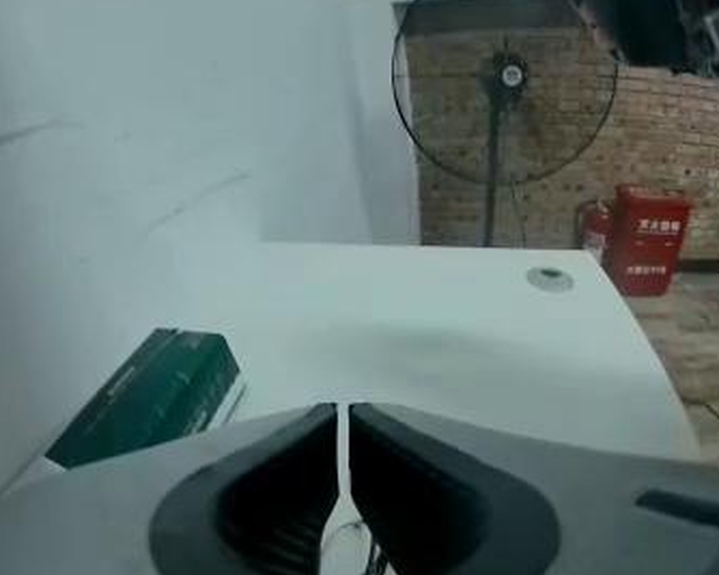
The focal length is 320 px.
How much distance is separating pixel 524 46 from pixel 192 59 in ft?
4.49

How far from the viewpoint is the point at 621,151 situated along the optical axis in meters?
1.28

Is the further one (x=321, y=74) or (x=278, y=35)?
(x=321, y=74)

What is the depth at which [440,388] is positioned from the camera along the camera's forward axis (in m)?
0.29

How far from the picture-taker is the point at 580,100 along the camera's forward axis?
1184 millimetres

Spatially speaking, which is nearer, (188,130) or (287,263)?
(188,130)

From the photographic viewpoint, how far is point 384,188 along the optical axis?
1.47 meters

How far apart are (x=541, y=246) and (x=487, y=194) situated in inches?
26.41

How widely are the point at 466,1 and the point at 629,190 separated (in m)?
1.16

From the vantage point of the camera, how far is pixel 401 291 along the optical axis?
1.421ft

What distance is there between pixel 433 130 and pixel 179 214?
4.363 ft

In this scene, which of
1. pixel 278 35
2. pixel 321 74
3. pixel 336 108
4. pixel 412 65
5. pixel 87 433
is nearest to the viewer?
pixel 87 433

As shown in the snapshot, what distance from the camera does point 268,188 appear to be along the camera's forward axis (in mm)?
634

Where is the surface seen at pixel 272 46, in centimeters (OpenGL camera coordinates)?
(-18.9, 52.9, -58.2)

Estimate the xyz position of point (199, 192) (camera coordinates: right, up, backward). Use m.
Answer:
(-0.247, 0.142, -0.450)

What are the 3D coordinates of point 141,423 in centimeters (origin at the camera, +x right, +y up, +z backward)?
(-14.9, -9.8, -19.3)

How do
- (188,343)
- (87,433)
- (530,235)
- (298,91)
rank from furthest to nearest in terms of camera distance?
(530,235), (298,91), (188,343), (87,433)

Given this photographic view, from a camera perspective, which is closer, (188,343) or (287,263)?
(188,343)

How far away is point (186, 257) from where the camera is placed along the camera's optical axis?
0.44m

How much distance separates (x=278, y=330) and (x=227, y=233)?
0.780 ft

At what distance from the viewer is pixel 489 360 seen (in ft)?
1.04

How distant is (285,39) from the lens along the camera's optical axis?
2.053ft

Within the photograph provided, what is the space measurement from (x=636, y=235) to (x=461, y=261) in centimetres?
140.8
